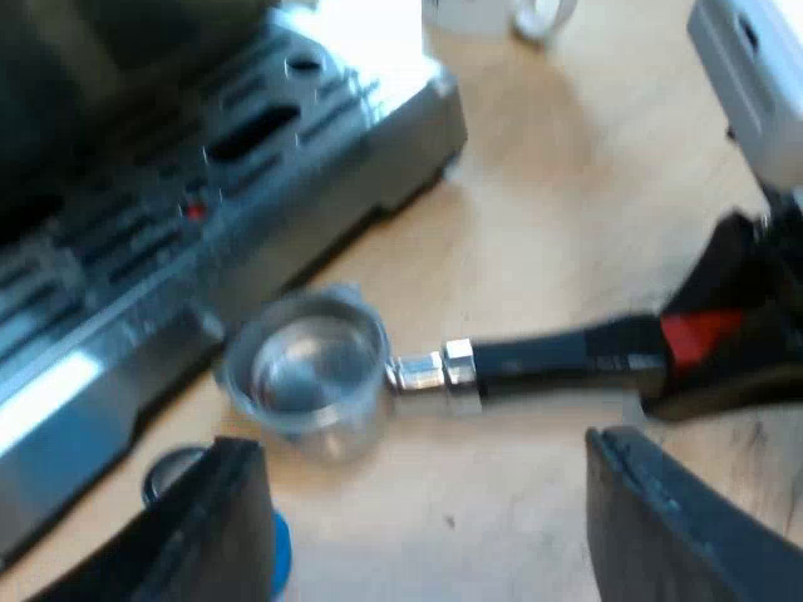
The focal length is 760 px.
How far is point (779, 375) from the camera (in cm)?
25.1
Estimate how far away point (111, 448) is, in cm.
28.8
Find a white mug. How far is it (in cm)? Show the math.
Pixel: (478, 21)
Edges: (428, 20), (566, 20)
Size in pixels = 566 - 428 = 138 px
Physical size ≈ 9.7 cm
Depth = focal length × physical size / size in pixels = 760 × 9.7 / 138 = 53.4 cm
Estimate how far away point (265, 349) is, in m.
0.30
